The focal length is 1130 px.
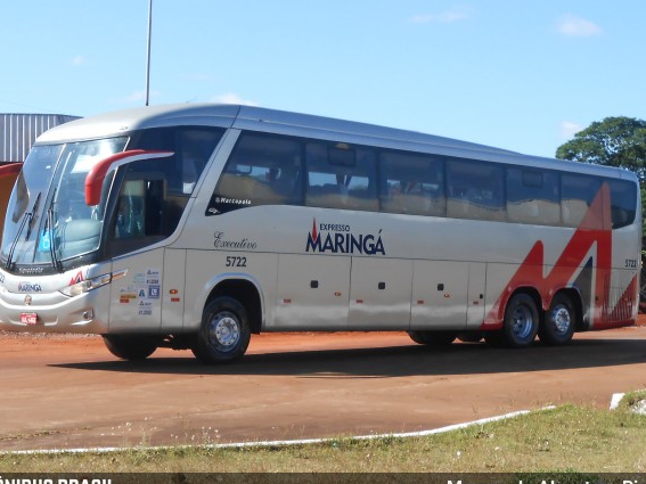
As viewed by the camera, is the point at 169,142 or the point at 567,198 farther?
the point at 567,198

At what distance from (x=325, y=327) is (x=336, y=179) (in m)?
2.31

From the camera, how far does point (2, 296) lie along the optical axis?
15757mm

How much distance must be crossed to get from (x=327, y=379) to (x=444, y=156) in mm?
6172

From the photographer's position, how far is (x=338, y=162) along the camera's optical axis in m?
17.6

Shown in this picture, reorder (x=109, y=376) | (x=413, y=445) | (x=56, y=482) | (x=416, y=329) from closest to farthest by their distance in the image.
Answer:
(x=56, y=482) → (x=413, y=445) → (x=109, y=376) → (x=416, y=329)

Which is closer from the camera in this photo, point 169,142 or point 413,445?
point 413,445

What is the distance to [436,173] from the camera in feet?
63.8

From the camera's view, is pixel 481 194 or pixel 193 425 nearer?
pixel 193 425

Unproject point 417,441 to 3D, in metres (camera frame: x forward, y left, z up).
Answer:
(9.29, -0.78, -1.64)

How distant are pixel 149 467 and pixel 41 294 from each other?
26.5 feet

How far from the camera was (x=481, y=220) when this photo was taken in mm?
20304

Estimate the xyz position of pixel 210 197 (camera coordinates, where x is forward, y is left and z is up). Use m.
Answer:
(15.79, 1.58, 0.62)

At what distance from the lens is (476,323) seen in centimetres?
2033

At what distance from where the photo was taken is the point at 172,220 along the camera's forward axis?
15.4m

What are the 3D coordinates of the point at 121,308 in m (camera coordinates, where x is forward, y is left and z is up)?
(15.09, 2.70, -0.88)

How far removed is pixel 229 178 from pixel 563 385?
17.7 ft

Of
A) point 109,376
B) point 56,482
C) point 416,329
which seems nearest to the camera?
point 56,482

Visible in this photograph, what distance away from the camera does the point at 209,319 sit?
52.7ft

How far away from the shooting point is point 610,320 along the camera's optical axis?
23.1 meters

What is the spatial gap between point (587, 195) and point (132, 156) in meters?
10.9

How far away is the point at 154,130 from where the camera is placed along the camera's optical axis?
15.4 metres

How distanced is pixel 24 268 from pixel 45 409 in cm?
477
